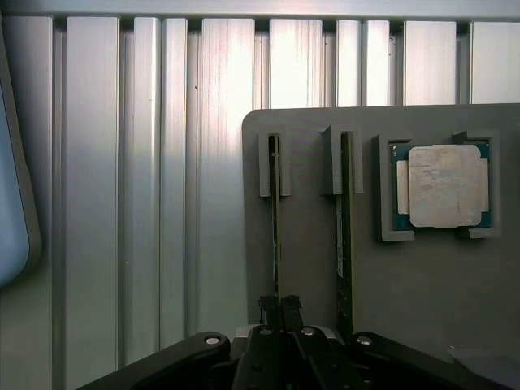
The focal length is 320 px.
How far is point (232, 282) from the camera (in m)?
0.186
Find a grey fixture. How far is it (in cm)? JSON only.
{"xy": [407, 283], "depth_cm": 18.0}
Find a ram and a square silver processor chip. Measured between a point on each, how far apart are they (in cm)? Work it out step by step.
Ram: pixel (276, 236), depth: about 17.0 cm
Square silver processor chip: pixel (443, 185), depth: about 16.6 cm
Offset in the image plane: about 9.1 cm
Depth offset = 17.0 - 16.6 = 0.4 cm
Distance = sqrt(offset in the image plane^2 + depth offset^2) = sqrt(9.1^2 + 0.4^2) = 9.1 cm
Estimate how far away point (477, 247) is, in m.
0.180
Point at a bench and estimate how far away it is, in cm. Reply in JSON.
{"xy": [163, 204], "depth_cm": 18.8}
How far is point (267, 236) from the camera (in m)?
0.180
